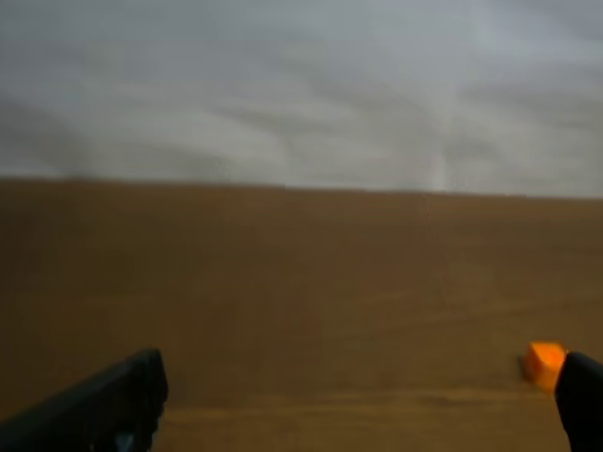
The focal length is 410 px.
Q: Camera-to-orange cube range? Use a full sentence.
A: The picture puts the orange cube at a depth of 33.6 centimetres.
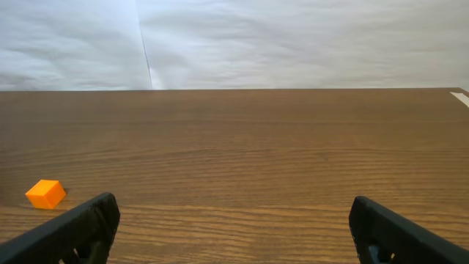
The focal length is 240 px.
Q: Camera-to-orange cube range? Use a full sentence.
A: The picture puts the orange cube at a depth of 30.5 centimetres.
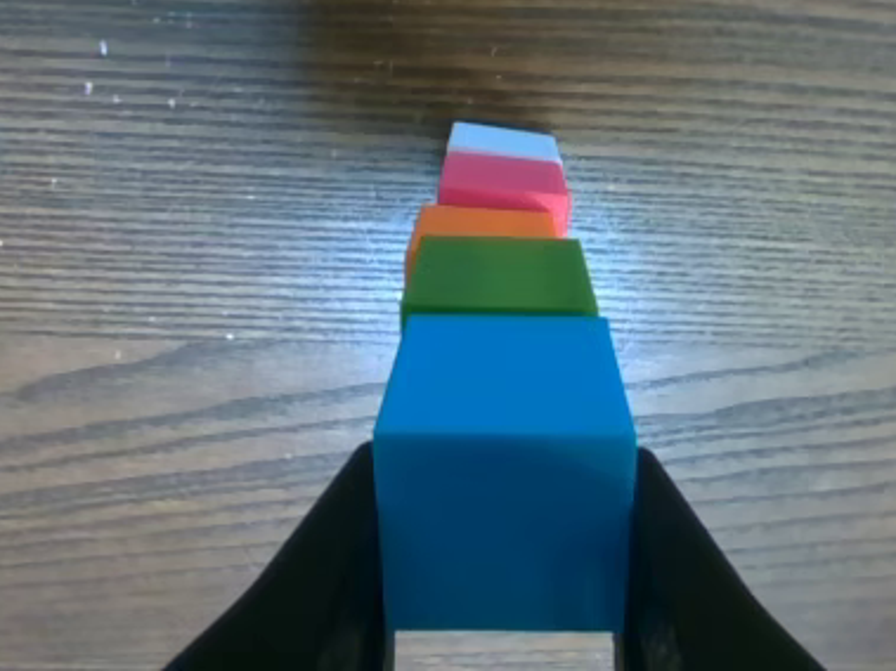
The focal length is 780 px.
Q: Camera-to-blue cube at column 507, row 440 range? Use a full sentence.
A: The picture puts the blue cube at column 507, row 440 at a depth of 7.6 centimetres.
